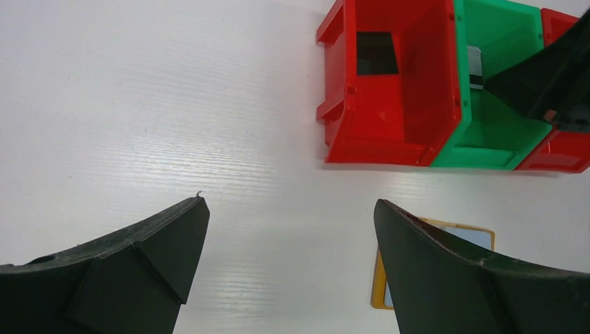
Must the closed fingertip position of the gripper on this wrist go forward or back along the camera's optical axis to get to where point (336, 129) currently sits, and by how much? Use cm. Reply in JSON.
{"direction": "forward", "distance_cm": 11.8}

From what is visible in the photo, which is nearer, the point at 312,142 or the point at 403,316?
the point at 403,316

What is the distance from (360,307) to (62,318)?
0.303 metres

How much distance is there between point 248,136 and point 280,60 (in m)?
0.090

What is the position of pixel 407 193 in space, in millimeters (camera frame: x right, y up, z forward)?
(125, -26, 348)

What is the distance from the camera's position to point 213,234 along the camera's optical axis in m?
0.283

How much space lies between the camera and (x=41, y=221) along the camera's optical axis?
0.245 metres

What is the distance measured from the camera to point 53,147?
0.253 metres

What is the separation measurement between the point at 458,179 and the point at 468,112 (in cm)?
11.6

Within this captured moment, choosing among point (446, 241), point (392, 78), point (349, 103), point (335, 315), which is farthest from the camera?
point (392, 78)

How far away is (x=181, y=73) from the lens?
290 mm

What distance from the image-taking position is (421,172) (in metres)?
0.357

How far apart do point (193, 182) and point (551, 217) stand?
0.467m

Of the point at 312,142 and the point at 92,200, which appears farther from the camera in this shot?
the point at 312,142

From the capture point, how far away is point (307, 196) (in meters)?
0.313

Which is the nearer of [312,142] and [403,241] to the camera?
[403,241]

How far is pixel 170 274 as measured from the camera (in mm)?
107

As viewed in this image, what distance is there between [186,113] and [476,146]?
1.145 ft

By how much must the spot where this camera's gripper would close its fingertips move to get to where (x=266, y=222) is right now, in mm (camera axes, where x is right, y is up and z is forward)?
(-28, -35, 149)

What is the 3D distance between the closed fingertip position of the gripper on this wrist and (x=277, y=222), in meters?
0.157

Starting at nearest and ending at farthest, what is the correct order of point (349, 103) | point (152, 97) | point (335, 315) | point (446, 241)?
1. point (446, 241)
2. point (349, 103)
3. point (152, 97)
4. point (335, 315)

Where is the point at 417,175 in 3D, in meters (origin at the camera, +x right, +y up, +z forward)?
(0.139, -0.006, 0.354)

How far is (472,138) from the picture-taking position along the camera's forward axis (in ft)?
1.255

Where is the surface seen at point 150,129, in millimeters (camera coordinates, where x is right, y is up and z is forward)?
(-137, 38, 277)

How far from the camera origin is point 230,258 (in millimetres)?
285

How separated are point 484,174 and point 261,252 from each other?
0.980ft

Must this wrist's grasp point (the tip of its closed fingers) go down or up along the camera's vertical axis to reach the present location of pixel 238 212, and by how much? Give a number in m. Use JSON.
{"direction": "down", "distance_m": 0.024}
